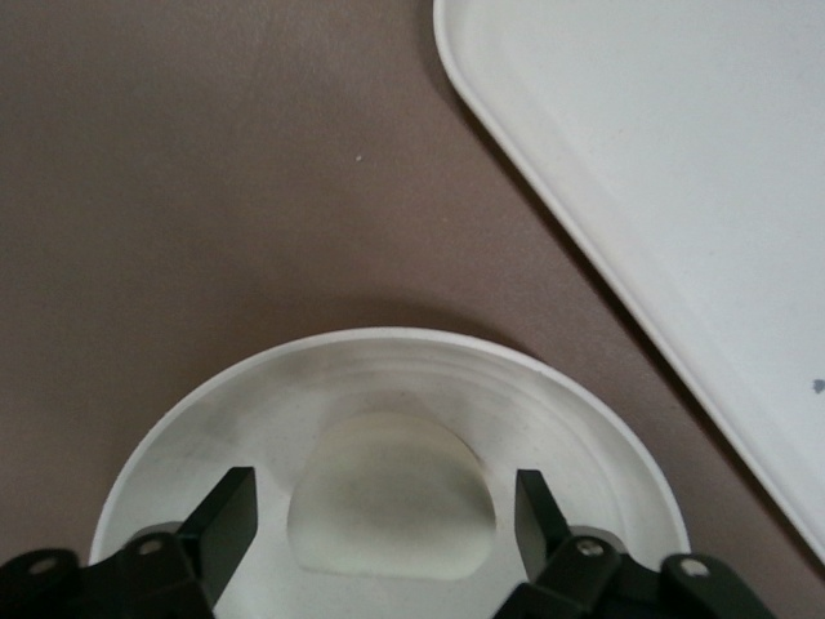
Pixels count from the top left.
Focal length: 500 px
| EE vertical move in image to aim at the plate at (262,415) | Up. |
| the plate at (262,415) left/right of gripper | Left. |
